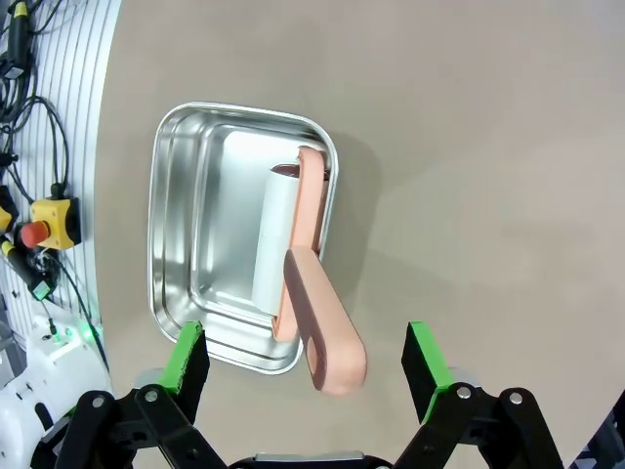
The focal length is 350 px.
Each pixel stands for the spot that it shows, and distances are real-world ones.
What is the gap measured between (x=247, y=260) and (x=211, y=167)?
8.2 centimetres

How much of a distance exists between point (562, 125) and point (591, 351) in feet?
0.678

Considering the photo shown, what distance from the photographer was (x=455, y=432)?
0.077m

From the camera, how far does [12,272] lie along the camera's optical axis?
59.8 centimetres

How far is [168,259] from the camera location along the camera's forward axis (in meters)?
0.270

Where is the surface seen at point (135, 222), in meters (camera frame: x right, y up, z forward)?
(-0.170, 0.018, 0.309)

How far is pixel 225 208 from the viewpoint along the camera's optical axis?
0.935 ft

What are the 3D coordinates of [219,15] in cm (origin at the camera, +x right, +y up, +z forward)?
(-7.7, 18.4, 24.2)

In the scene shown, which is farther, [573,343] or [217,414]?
[217,414]

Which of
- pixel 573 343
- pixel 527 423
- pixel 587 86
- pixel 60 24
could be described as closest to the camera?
pixel 527 423

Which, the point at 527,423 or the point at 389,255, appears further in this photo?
the point at 389,255

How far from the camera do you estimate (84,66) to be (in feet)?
1.418

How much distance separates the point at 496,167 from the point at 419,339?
17.1cm

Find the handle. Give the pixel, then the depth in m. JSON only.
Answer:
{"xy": [327, 337], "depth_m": 0.125}

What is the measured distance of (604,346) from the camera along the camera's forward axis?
0.243m

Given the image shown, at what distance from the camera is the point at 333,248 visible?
0.275 meters

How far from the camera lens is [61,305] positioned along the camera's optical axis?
57.9 centimetres

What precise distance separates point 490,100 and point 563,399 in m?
0.290

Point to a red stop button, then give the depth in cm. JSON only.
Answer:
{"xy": [38, 234], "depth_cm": 42.9}
